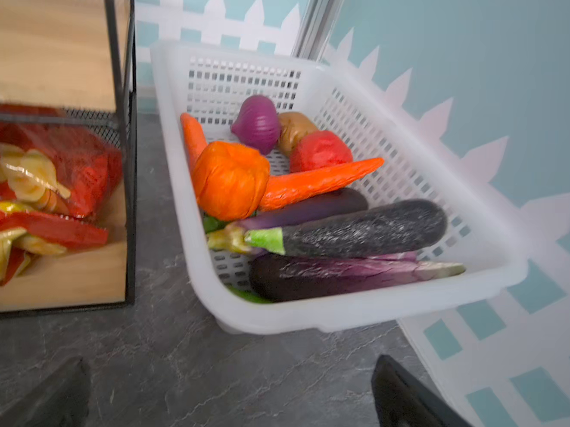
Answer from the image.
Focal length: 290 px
between point 408,21 and point 133,320 which is further from camera
point 408,21
between point 457,394 and point 435,286 which is further from camera
point 457,394
between point 353,86 and point 260,358 which is further from camera
point 353,86
Now find how far point 10,341 is from point 408,21. A rough figure will do.
46 cm
